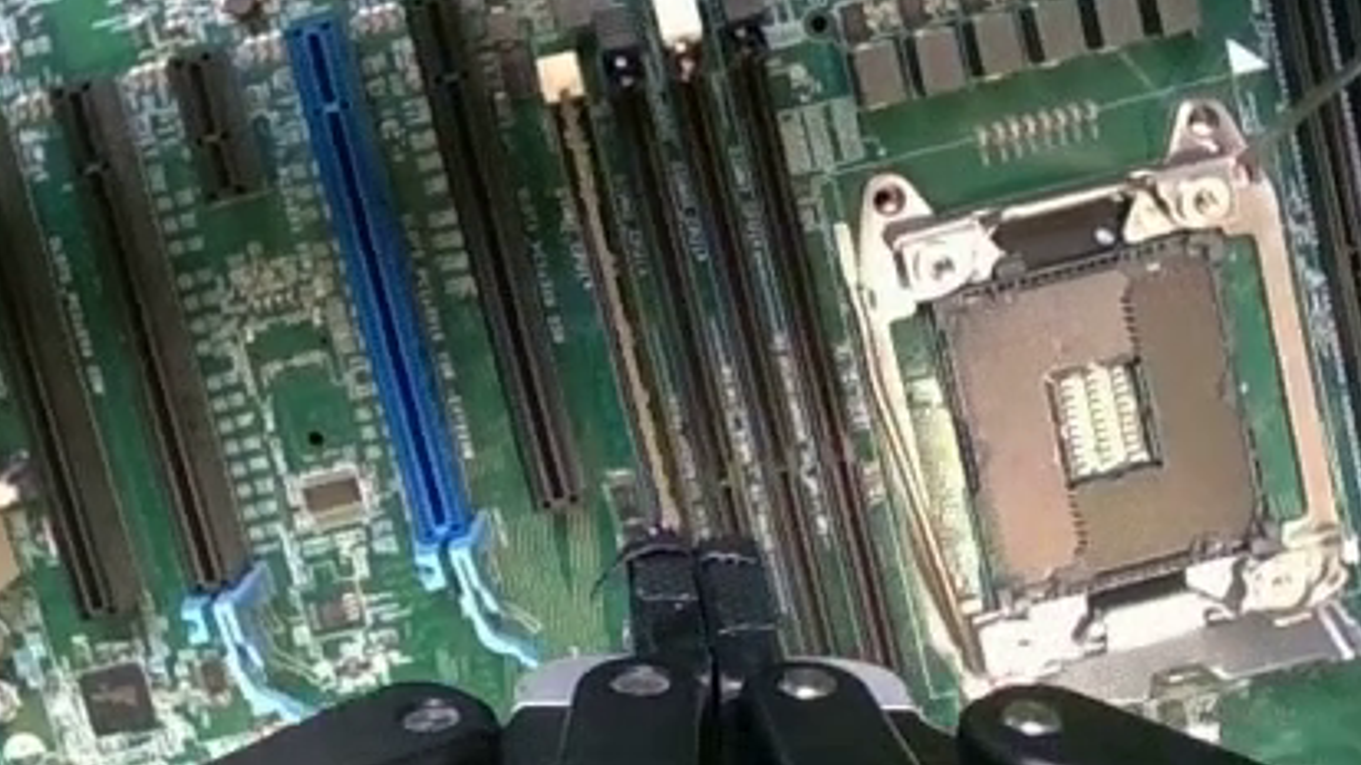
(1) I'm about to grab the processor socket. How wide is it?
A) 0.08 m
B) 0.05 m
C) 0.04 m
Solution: A
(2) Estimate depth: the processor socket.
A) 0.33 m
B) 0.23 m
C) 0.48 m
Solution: B
